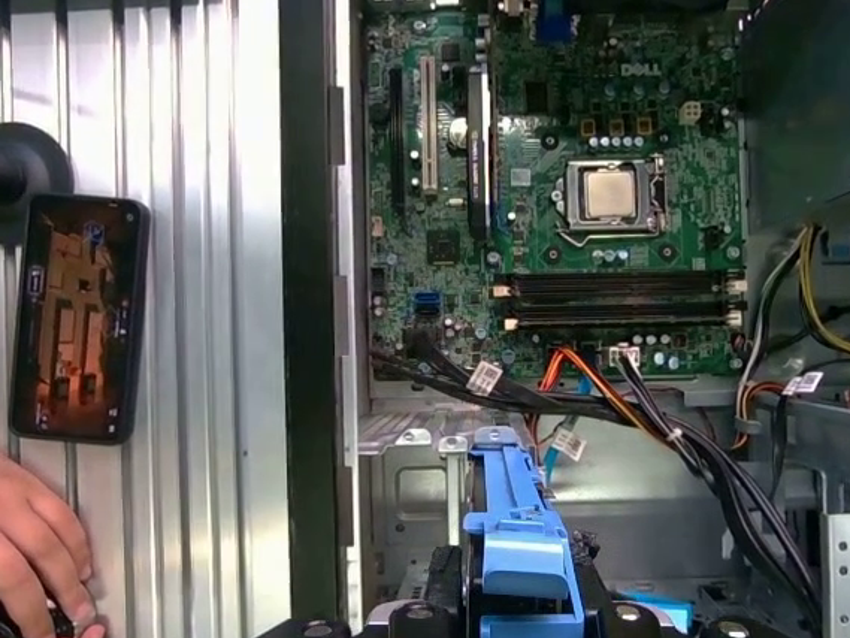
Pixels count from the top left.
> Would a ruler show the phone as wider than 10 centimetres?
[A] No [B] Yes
A
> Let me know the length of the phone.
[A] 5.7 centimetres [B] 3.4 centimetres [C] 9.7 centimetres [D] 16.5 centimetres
D
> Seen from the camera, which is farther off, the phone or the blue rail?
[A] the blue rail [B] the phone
B
